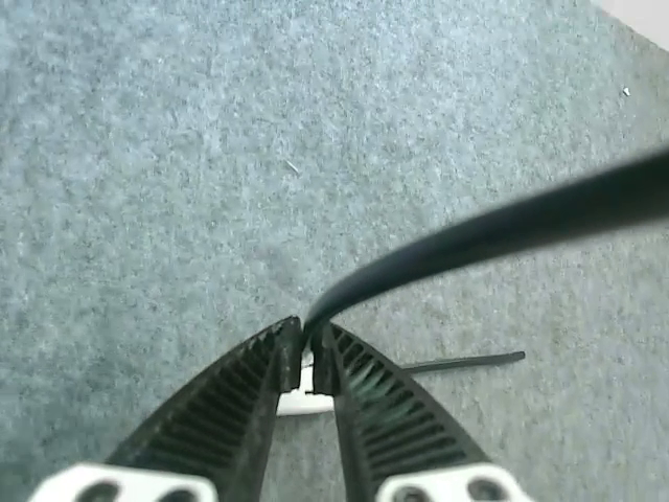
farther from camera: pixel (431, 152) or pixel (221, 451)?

pixel (431, 152)

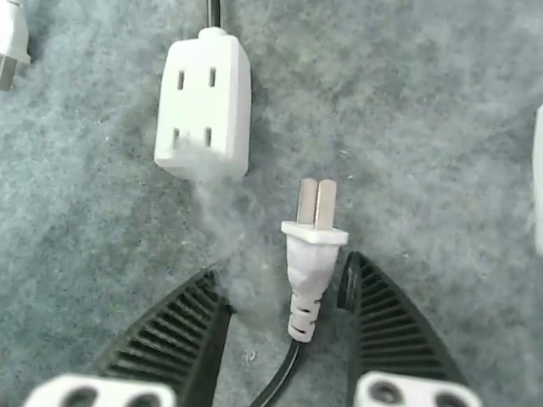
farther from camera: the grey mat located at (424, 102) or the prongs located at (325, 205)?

the grey mat

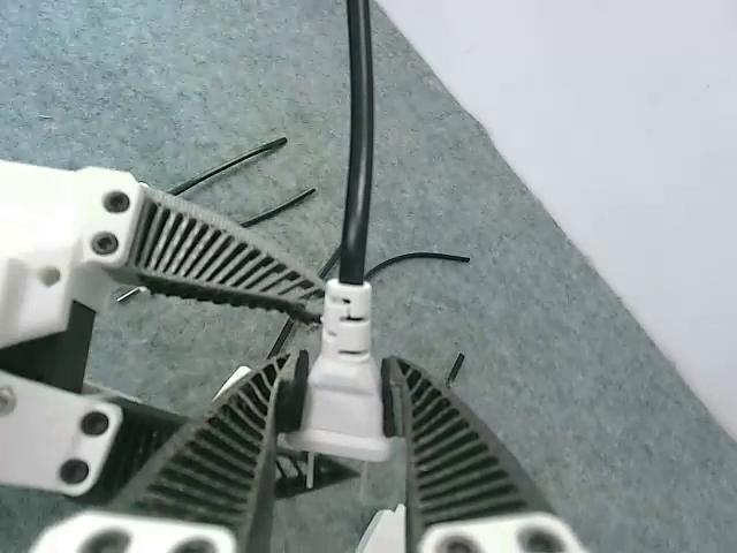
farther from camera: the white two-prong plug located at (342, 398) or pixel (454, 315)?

pixel (454, 315)

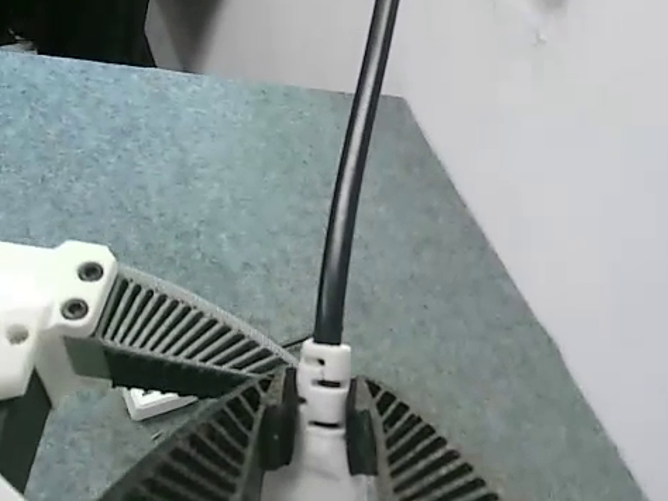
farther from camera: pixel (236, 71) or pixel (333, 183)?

pixel (236, 71)

